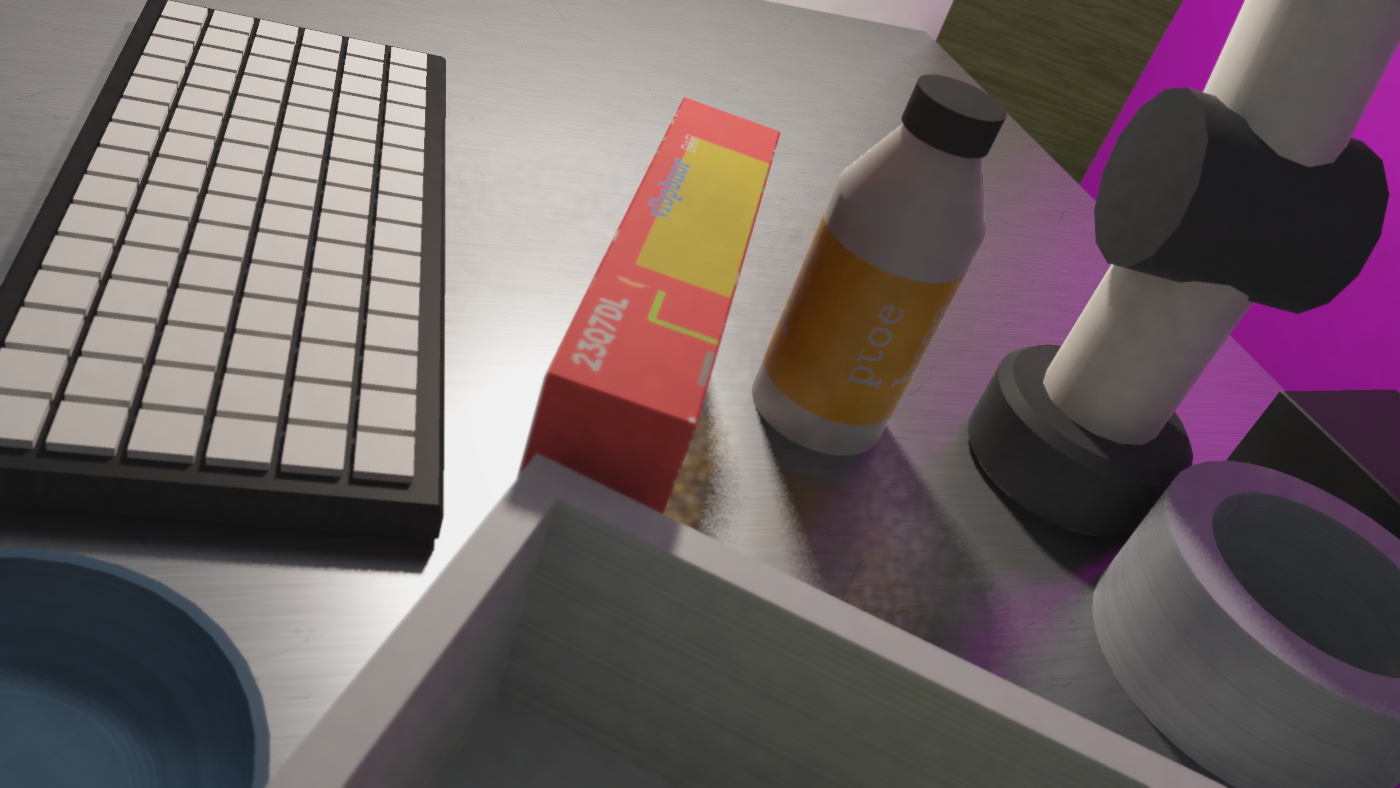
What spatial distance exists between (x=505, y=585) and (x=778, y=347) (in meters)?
0.193

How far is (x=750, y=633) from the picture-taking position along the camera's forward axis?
0.808 feet

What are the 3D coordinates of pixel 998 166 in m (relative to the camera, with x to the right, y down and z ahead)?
(0.179, -0.137, 0.679)

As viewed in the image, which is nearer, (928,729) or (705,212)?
(928,729)

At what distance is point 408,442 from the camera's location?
12.90 inches

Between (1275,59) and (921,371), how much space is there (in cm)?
18.0

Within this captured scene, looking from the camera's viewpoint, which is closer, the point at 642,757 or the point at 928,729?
the point at 928,729

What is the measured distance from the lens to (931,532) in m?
0.394

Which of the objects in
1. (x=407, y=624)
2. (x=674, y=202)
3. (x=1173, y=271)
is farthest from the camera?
(x=1173, y=271)

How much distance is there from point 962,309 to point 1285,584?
0.185 metres

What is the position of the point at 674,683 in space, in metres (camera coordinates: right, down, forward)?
(-0.006, 0.067, 0.263)

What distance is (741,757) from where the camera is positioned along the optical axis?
0.879 ft

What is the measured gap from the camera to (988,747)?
0.240 meters

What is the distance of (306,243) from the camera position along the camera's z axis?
1.270ft

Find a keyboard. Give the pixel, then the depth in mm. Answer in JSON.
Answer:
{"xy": [238, 288], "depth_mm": 363}

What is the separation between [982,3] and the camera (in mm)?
2274

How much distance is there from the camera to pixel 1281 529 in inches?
15.54

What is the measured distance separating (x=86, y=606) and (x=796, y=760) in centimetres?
16.7
